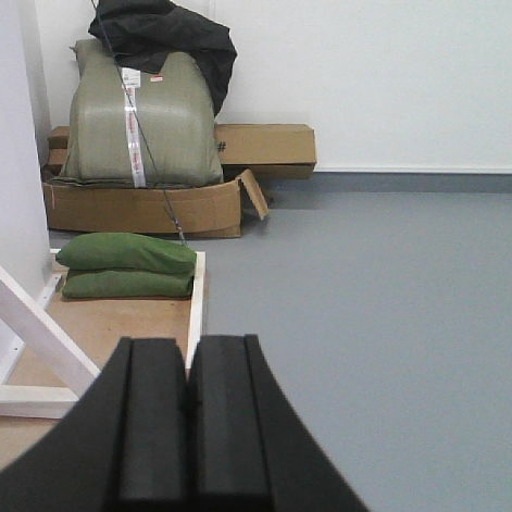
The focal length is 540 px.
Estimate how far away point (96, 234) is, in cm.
181.6
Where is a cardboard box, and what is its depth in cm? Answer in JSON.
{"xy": [276, 151], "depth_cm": 232.6}
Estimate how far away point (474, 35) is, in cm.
233.2
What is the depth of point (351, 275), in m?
1.946
